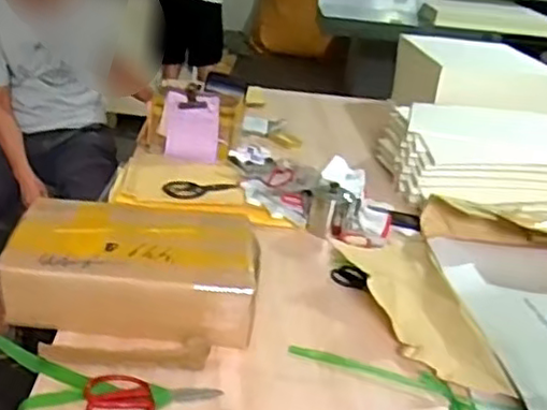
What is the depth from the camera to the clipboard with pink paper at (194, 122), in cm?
176.8
